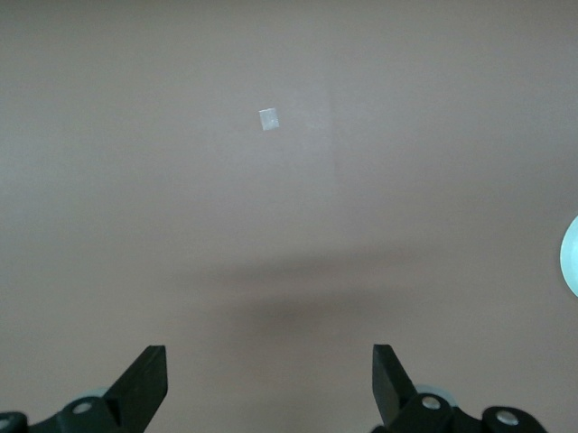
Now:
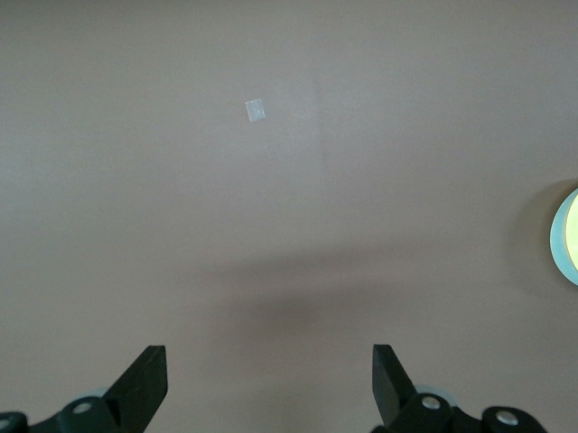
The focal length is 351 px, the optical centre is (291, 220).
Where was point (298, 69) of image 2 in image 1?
[313, 80]
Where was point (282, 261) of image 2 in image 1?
[291, 271]
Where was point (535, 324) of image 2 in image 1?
[543, 341]
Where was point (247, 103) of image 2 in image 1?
[260, 112]
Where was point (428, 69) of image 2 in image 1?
[443, 84]
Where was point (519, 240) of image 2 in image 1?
[529, 256]
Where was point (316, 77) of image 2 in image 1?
[331, 88]
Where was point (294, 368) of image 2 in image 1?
[300, 379]
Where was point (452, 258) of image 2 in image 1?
[462, 273]
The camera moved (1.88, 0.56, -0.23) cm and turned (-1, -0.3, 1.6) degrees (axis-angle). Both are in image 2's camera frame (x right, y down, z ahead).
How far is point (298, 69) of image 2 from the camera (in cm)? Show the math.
Match in image 1: (313, 80)
Lens distortion: small
With the camera's turn undone = (313, 80) rotated by (1, 0.3, -1.6) degrees = (311, 72)
Disparity in x = 311 − 298 = 13 px
Pixels from centre = 311 − 291 = 20 px
Depth = (focal length × move right − pixels from centre × move ahead) / disparity = (351 × 1.88 − 20 × (-0.23)) / 13 = (659.88 − (-4.6)) / 13 = 664.48 / 13 = 51.1 cm
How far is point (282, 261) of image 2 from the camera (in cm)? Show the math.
Match in image 1: (291, 271)
Lens distortion: small
With the camera's turn undone = (291, 271) rotated by (1, 0.3, -1.6) degrees = (294, 265)
Disparity in x = 294 − 282 = 12 px
Pixels from centre = 294 − 291 = 3 px
Depth = (focal length × move right − pixels from centre × move ahead) / disparity = (351 × 1.88 − 3 × (-0.23)) / 12 = (659.88 − (-0.69)) / 12 = 660.57 / 12 = 55.0 cm
